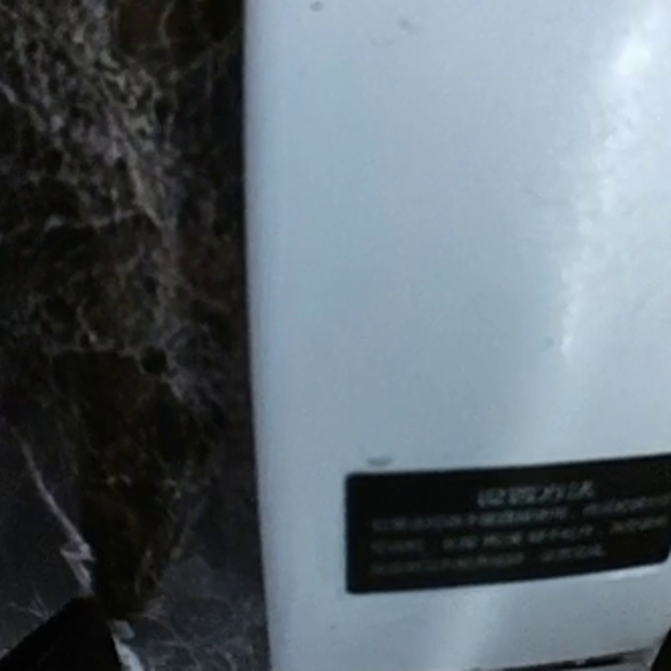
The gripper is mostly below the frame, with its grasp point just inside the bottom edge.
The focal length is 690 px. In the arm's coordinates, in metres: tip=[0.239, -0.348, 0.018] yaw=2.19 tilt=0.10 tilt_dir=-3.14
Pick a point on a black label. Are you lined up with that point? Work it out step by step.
Black label: pixel (428, 530)
Spot straight below the gripper: (384, 638)
Offset right in the picture ≈ 0.004 m
Offset up in the picture ≈ 0.037 m
Picture right, in the arm's axes = (cos(yaw), sin(yaw)) = (cos(2.19), sin(2.19)) = (-0.580, 0.814)
Picture up, in the arm's axes = (-sin(yaw), cos(yaw)) = (-0.814, -0.580)
Move = offset right × picture right + offset up × picture up = 0.004 × (-0.580, 0.814) + 0.037 × (-0.814, -0.580) = (-0.032, -0.018) m
New position = tip + move = (0.239, -0.348) + (-0.032, -0.018) = (0.207, -0.366) m
Length of the move = √((-0.032)² + (-0.018)²) = 0.037 m
Lined up (within 0.02 m)? 0.037 ≥ 0.02, so no
